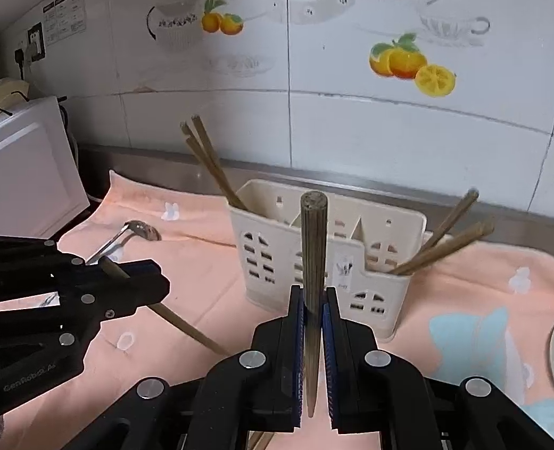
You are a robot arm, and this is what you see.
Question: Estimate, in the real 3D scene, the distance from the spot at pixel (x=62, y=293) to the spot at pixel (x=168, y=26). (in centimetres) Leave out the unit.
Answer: 41.6

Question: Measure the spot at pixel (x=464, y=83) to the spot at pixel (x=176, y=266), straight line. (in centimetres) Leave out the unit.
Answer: 44.9

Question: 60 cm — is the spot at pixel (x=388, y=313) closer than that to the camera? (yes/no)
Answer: Yes

